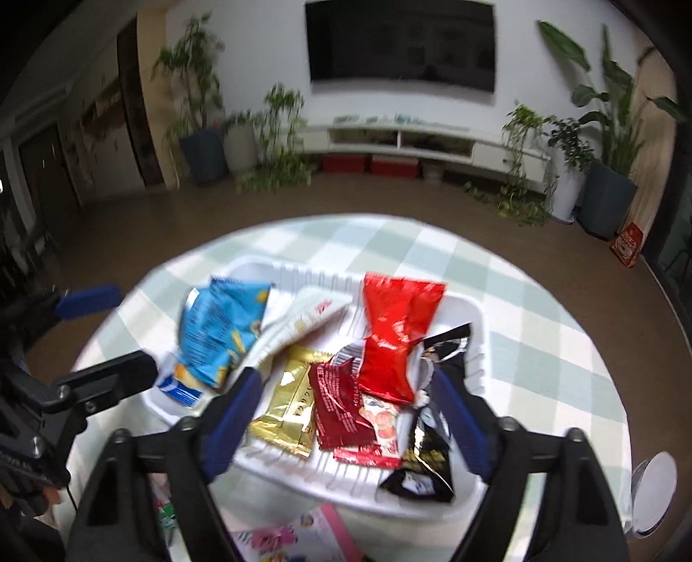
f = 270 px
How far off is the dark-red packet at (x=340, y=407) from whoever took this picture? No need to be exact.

16 centimetres, roughly.

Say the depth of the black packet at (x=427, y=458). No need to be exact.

Roughly 14 centimetres.

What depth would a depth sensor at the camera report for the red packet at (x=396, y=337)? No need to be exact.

The red packet at (x=396, y=337) sits about 19 centimetres away.

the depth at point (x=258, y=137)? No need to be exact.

About 175 centimetres from the camera.

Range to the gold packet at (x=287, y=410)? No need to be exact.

18 centimetres.

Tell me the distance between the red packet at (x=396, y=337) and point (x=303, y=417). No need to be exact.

Roughly 9 centimetres in a straight line.

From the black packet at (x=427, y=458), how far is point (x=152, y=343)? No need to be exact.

It's about 30 centimetres.

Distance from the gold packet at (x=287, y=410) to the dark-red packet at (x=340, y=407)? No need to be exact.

It's about 4 centimetres.

